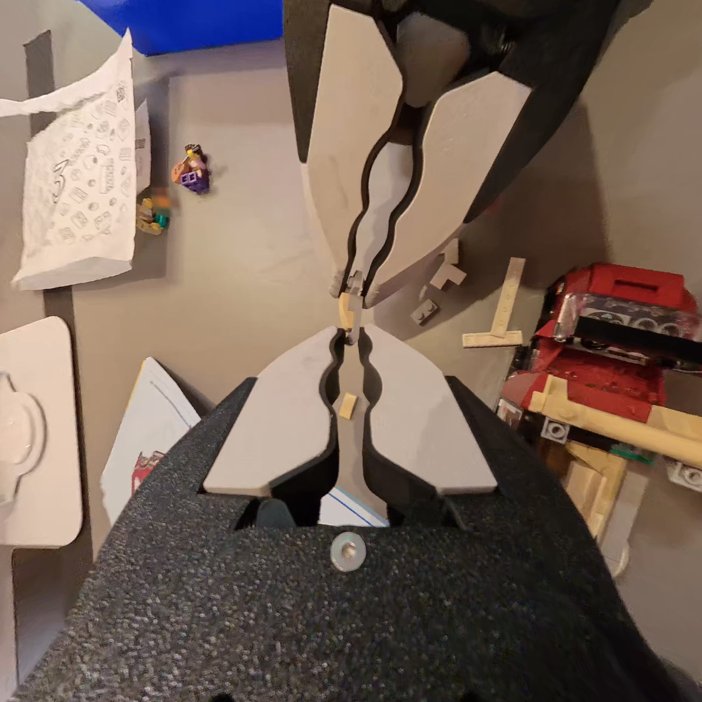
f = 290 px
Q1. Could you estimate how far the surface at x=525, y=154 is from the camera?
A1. ~99 mm

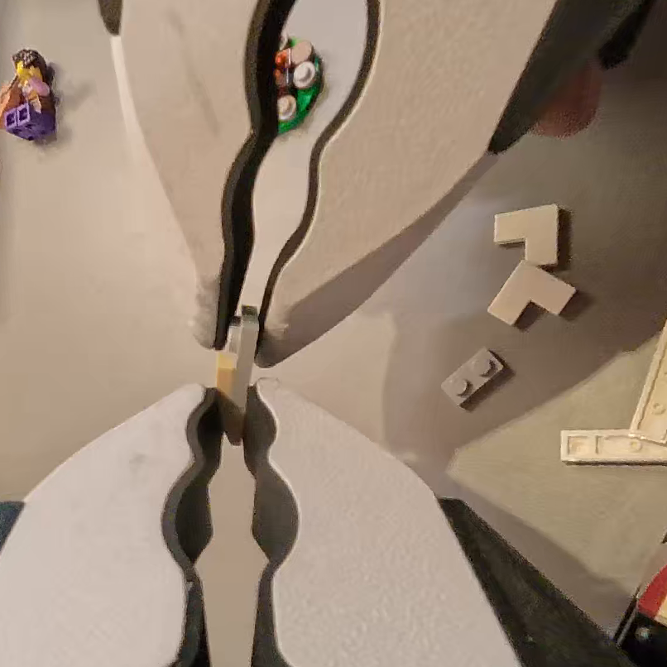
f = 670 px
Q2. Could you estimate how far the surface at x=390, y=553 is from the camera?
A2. ~85 mm

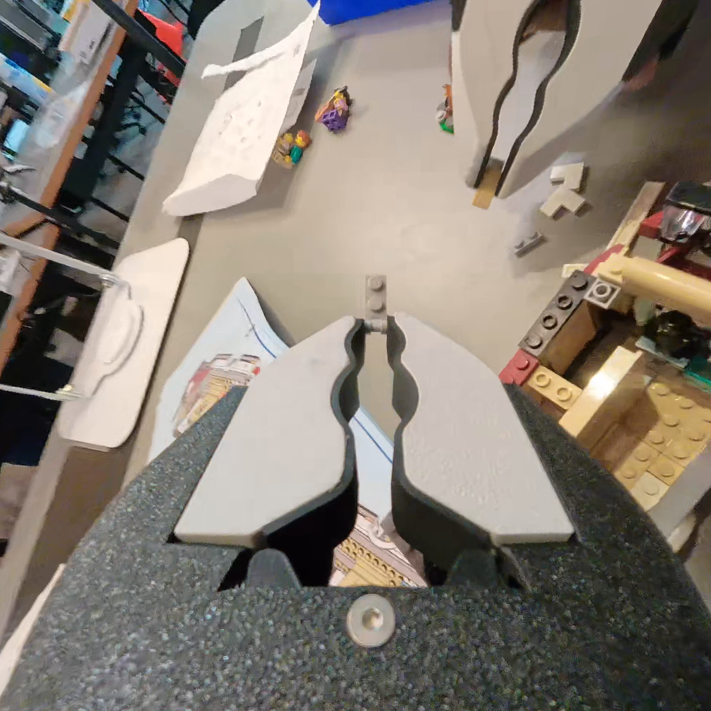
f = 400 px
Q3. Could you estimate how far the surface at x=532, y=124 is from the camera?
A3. ~156 mm

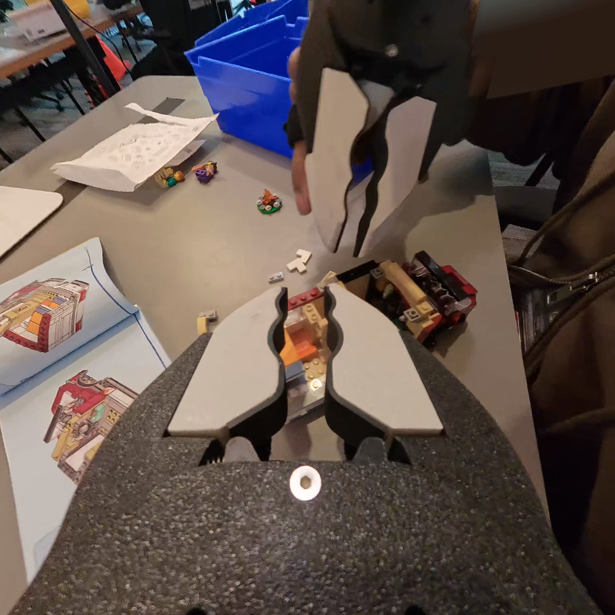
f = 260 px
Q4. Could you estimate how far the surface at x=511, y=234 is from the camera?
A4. ~1318 mm

